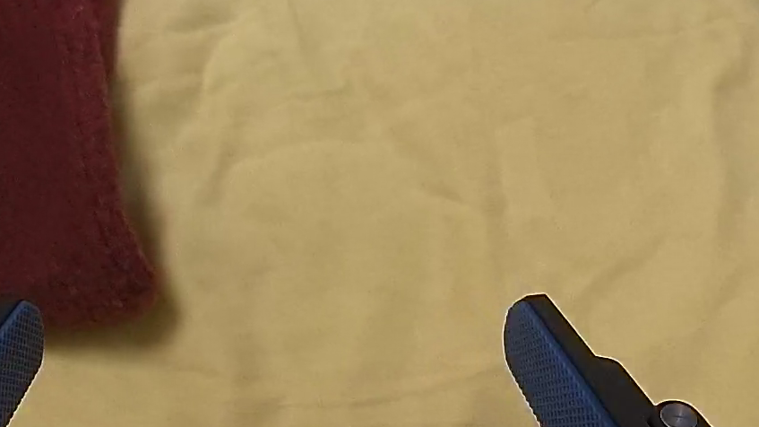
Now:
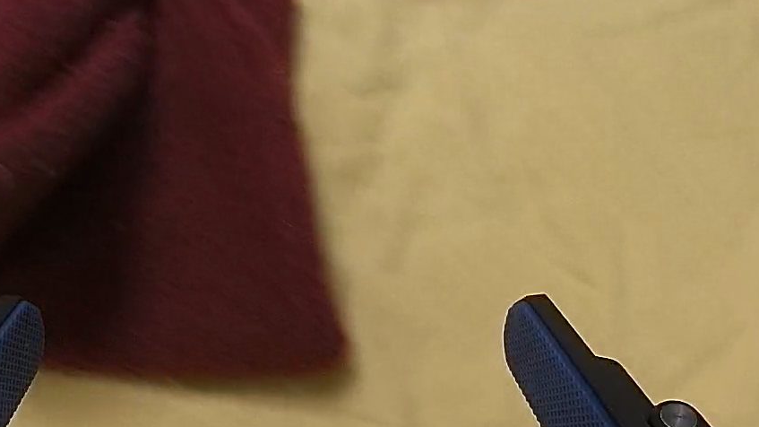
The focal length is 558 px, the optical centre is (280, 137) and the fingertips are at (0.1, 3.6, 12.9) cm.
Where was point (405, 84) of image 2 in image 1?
[230, 15]
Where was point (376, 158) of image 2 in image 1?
[197, 90]
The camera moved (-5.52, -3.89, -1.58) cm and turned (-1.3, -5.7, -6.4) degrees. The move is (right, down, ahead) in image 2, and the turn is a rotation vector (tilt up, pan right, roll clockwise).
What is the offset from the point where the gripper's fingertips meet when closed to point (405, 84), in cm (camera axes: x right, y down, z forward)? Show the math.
Same point in image 1: (230, 15)
Lens distortion: small
Corrected for the turn = (230, 15) rotated by (1.3, 5.7, 6.4) degrees = (300, 0)
Parallax in x = 300 - 405 = -105 px
Pixels from centre = 300 - 280 = 20 px
Depth = (focal length × move right - pixels from centre × move ahead) / parallax = (558 × (-5.52) - 20 × (-1.58)) / (-105) = (-3080.16 - (-31.6)) / (-105) = -3048.56 / (-105) = 29.0 cm
Right of the camera = (x - centre x) × depth / focal length = (405 - 280) × 29.0 / 558 = 6.5 cm
Down from the camera = (y - centre y) × depth / focal length = (84 - 137) × 29.0 / 558 = -2.8 cm
From the fingertips = (right, down, depth) - fingertips = (6.5, -2.8, 29.0) - (0.1, 3.6, 12.9) = (6.4, -6.4, 16.1) cm
Between the fingers? no
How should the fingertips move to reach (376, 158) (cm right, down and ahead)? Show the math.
Same point in image 1: (197, 90)
Lens distortion: small
Corrected for the turn = (197, 90) rotated by (1.3, 5.7, 6.4) degrees = (259, 72)
Parallax in x = 259 - 376 = -117 px
Pixels from centre = 259 - 280 = -21 px
Depth = (focal length × move right - pixels from centre × move ahead) / parallax = (558 × (-5.52) - (-21) × (-1.58)) / (-117) = (-3080.16 - 33.18) / (-117) = -3113.34 / (-117) = 26.6 cm
Right of the camera = (x - centre x) × depth / focal length = (376 - 280) × 26.6 / 558 = 4.6 cm
Down from the camera = (y - centre y) × depth / focal length = (158 - 137) × 26.6 / 558 = 1.0 cm
From the fingertips = (right, down, depth) - fingertips = (4.6, 1.0, 26.6) - (0.1, 3.6, 12.9) = (4.5, -2.6, 13.7) cm
Between the fingers? no
